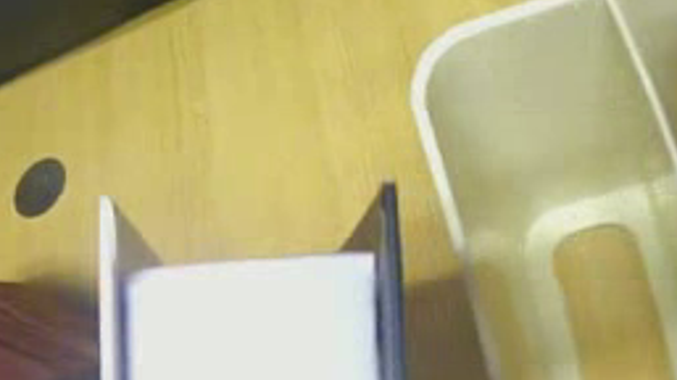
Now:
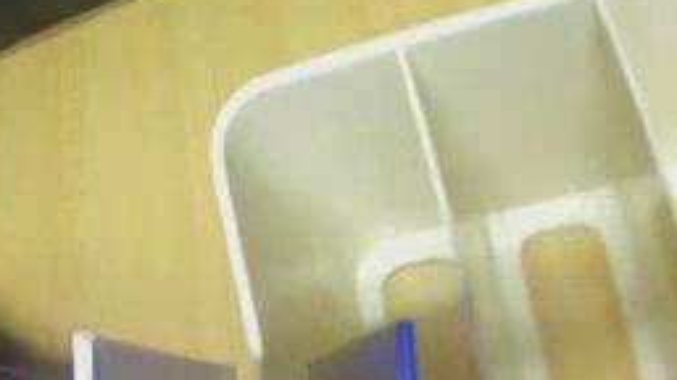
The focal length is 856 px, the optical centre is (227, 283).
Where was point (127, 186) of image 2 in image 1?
[265, 164]
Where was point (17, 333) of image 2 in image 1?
hidden
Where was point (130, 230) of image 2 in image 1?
[272, 210]
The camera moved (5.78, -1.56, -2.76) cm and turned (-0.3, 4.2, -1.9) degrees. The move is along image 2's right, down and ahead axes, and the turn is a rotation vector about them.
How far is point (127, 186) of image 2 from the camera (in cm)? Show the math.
In image 1: (265, 164)
Lens distortion: too large to triangulate
Estimated depth ~ 60.7 cm
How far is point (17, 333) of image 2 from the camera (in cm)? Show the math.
In image 1: hidden, so can't triangulate
Estimated depth ~ 61.2 cm
